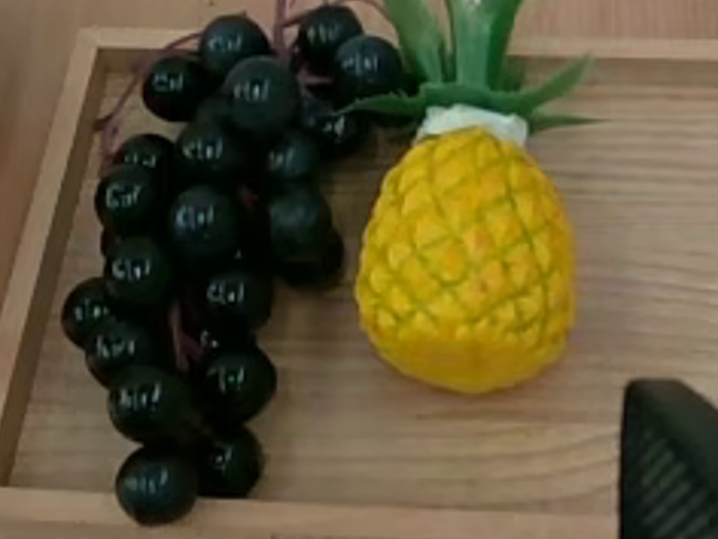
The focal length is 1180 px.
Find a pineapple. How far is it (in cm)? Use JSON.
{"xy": [467, 242], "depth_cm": 29.1}
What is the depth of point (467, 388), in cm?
30.9
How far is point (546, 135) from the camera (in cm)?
37.7
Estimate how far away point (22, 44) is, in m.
0.421
